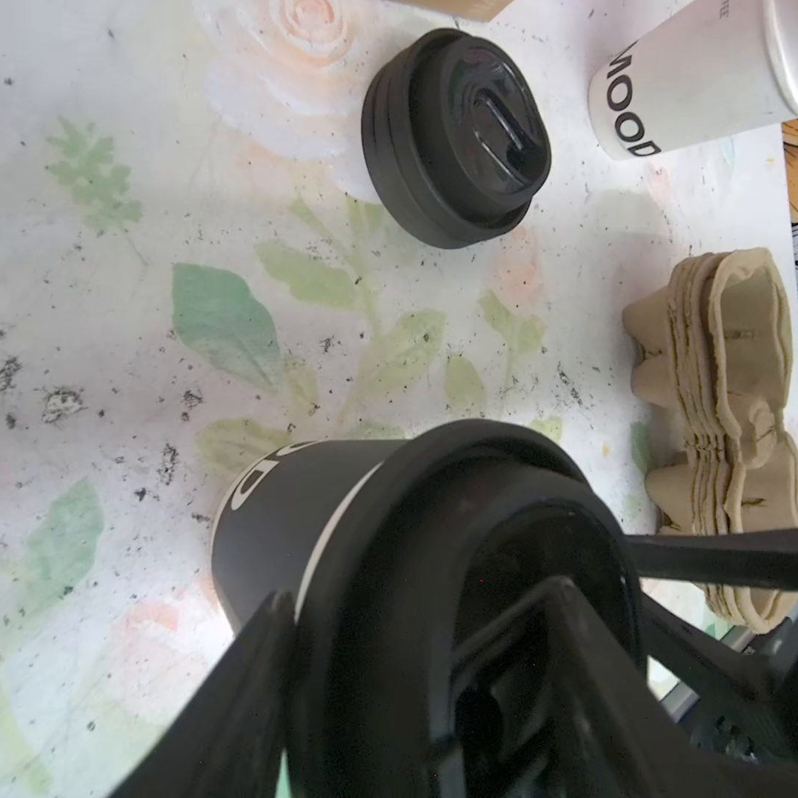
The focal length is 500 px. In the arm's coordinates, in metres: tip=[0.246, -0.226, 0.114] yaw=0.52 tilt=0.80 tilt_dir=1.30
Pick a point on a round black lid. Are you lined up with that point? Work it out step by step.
Round black lid: pixel (408, 525)
Spot straight below the gripper: (251, 501)
Offset right in the picture ~ -0.005 m, after correcting for the viewing angle (in raw pixels, the point is right of the landing spot)
Offset up in the picture ~ 0.018 m, after correcting for the viewing angle (in raw pixels, the point is below the landing spot)
Picture right, in the arm's axes = (cos(yaw), sin(yaw)) = (cos(0.52), sin(0.52)) = (0.868, 0.497)
Picture up, in the arm's axes = (-sin(yaw), cos(yaw)) = (-0.497, 0.868)
Move = offset right * picture right + offset up * picture up = -0.005 * (0.868, 0.497) + 0.018 * (-0.497, 0.868) = (-0.013, 0.013) m
Target = tip + move = (0.246, -0.226) + (-0.013, 0.013) = (0.233, -0.213) m
Length of the move = sqrt((-0.013)**2 + 0.013**2) = 0.018 m
Lined up (within 0.02 m)? 0.018 < 0.02, so yes
